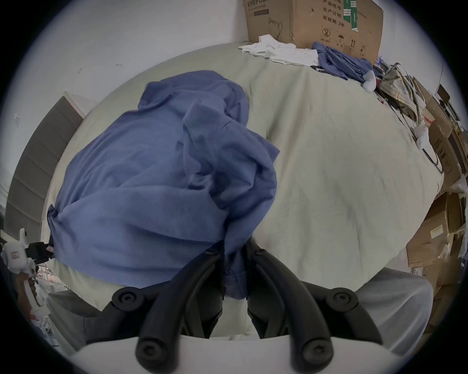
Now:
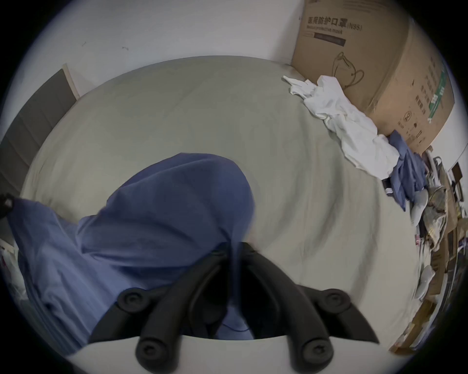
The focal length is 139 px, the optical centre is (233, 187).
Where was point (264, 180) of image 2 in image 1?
[225, 72]
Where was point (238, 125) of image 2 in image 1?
[212, 66]
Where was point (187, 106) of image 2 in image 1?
[185, 70]
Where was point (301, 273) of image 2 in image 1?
[247, 83]
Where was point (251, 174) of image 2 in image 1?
[219, 73]
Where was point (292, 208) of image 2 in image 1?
[238, 74]
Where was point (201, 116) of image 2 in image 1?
[194, 70]
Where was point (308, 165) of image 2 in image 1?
[247, 66]
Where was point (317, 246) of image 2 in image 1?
[254, 78]
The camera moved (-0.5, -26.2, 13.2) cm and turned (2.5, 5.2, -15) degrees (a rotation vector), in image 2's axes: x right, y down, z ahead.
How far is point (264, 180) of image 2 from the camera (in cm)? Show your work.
In image 1: (225, 72)
Lens distortion: too large to triangulate
Estimated depth ≈ 14.5 cm
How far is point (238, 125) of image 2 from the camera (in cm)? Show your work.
In image 1: (212, 66)
Lens distortion: too large to triangulate
Estimated depth ≈ 18.4 cm
